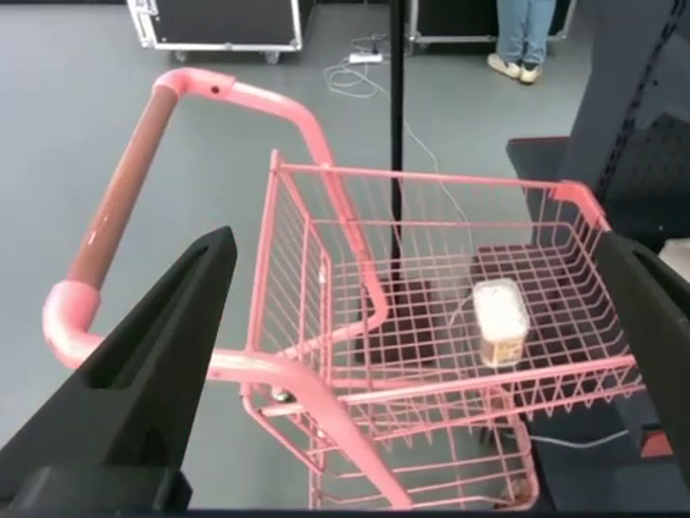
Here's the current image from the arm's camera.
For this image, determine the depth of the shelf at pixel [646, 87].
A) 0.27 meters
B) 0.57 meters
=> B)
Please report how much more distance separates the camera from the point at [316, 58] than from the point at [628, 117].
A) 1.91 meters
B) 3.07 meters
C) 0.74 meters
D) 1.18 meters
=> A)
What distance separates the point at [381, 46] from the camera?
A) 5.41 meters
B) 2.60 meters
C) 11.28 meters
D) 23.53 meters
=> B)
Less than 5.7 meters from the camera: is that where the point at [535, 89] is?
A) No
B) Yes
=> B)
